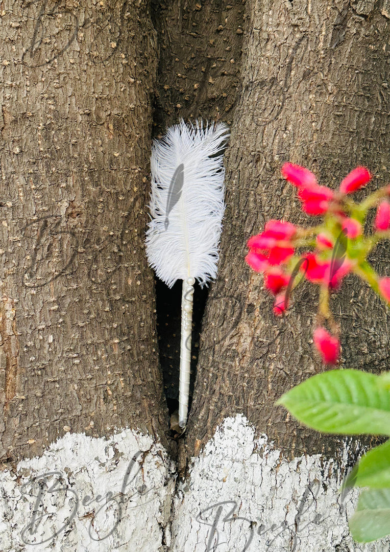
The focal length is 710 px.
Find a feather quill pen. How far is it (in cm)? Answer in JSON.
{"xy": [187, 221], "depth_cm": 66.6}
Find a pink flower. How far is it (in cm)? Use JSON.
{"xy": [274, 241], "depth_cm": 39.2}
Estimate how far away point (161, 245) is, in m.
0.65
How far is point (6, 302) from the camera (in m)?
0.58
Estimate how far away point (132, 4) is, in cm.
60.6
